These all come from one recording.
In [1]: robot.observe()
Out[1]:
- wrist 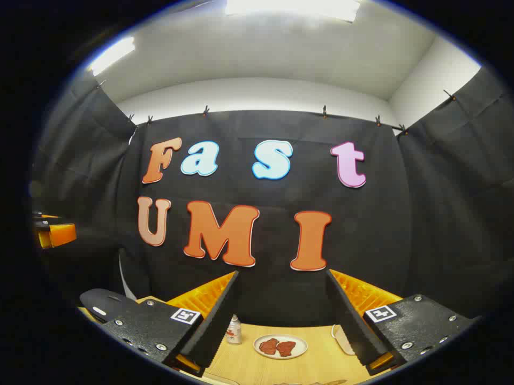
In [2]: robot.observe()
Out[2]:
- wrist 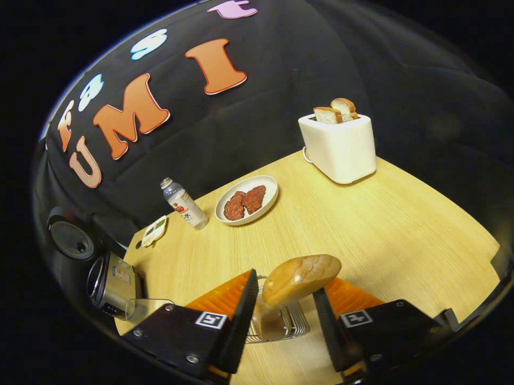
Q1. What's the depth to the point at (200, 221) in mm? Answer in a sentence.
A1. The camera's distance to the point at (200, 221) comes out to 497 millimetres.

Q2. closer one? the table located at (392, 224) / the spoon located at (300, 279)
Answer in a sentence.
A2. Of the table located at (392, 224) and the spoon located at (300, 279), the lower depth value goes to the spoon.

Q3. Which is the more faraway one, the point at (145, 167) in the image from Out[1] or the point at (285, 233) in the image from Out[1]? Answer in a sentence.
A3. Comparing the point at (285, 233) in the image from Out[1] and the point at (145, 167) in the image from Out[1], the more distant object is the point at (145, 167) in the image from Out[1].

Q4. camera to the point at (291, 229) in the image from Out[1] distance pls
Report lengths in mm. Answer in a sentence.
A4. Measured from the camera, the point at (291, 229) in the image from Out[1] is 705 millimetres away.

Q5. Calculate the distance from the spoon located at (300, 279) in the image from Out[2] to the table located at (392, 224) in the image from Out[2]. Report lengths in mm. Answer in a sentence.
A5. distance from the spoon located at (300, 279) in the image from Out[2] to the table located at (392, 224) in the image from Out[2] is roughly 247 millimetres

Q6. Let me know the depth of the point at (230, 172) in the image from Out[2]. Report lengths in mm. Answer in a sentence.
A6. From where the picture was taken, the point at (230, 172) in the image from Out[2] is about 699 millimetres away.

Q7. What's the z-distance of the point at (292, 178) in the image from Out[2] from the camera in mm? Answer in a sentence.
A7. The point at (292, 178) in the image from Out[2] appears at a camera distance of 507 millimetres.

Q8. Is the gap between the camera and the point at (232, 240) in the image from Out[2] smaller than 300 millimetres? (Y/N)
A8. N

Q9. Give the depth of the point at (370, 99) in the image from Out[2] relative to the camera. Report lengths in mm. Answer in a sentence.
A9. In camera coordinates, the point at (370, 99) in the image from Out[2] has a depth of 510 millimetres.

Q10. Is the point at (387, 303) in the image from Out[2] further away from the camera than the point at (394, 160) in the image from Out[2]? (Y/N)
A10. N

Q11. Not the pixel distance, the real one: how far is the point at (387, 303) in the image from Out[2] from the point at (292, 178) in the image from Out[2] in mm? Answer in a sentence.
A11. As the crow flies, the point at (387, 303) in the image from Out[2] to the point at (292, 178) in the image from Out[2] is 468 millimetres.

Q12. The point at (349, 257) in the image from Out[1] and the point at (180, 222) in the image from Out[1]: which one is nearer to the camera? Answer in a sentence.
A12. Of the point at (349, 257) in the image from Out[1] and the point at (180, 222) in the image from Out[1], the shallower in depth is the point at (349, 257) in the image from Out[1].

